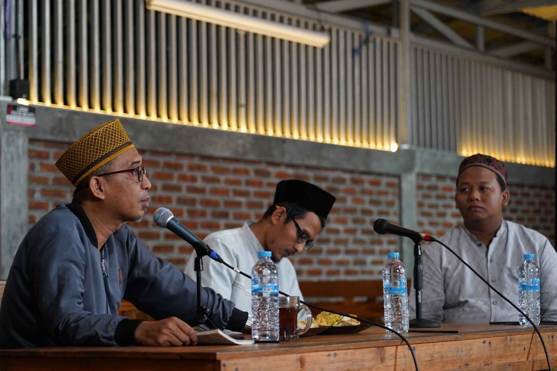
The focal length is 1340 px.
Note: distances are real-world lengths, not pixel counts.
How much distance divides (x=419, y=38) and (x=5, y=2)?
479 cm

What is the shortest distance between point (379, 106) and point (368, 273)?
55.2 inches

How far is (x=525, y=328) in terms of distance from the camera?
4.72 meters

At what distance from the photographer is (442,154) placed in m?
11.6

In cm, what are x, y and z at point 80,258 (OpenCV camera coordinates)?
(-56, 21, 382)

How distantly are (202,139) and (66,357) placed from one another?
5.83m

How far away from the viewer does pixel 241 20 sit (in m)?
9.19

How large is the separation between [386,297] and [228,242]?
1242 millimetres

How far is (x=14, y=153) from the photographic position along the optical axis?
7.79 metres

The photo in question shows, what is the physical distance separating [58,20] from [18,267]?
449 centimetres

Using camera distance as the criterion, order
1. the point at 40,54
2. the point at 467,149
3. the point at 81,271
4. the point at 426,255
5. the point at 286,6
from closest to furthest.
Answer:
the point at 81,271, the point at 426,255, the point at 40,54, the point at 286,6, the point at 467,149

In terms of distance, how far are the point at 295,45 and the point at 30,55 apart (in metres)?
2.86

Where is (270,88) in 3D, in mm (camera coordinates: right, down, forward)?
(-58, -717, 9943)

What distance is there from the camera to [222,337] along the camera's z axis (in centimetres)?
329

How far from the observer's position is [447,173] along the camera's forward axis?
1167 cm

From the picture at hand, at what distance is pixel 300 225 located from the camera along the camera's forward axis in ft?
18.6

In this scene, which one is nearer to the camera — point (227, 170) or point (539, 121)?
point (227, 170)

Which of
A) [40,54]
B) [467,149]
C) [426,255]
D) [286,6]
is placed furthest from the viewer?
[467,149]

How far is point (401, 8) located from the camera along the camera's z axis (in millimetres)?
11378

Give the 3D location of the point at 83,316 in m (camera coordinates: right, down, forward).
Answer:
(-0.52, 0.35, 3.55)

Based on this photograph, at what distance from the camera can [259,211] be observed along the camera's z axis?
383 inches

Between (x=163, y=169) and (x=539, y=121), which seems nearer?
(x=163, y=169)

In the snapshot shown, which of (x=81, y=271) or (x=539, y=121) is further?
(x=539, y=121)
